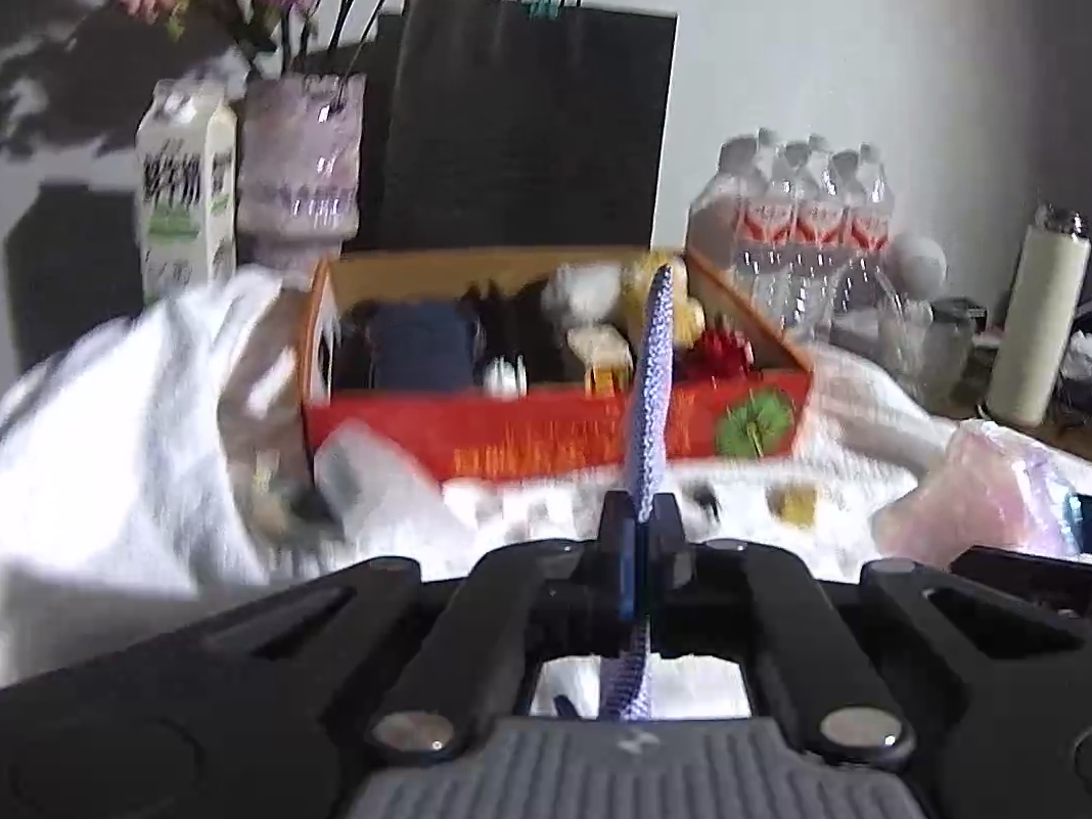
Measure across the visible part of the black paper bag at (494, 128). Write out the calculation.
Physical size ≈ 24.7 cm
Edges: (391, 118), (660, 144)
Apparent size = sqrt((660 - 391)^2 + (144 - 118)^2) = 270 px
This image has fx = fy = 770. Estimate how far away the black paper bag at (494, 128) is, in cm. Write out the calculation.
Distance from the camera = focal length * physical size / apparent size = 770 * 24.7 / 270 = 70.4 cm
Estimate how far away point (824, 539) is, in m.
0.44
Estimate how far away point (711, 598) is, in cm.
9.7
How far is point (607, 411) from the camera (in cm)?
46.0
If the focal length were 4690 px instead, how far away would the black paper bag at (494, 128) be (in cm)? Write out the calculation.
Distance from the camera = focal length * physical size / apparent size = 4690 * 24.7 / 270 = 429.0 cm
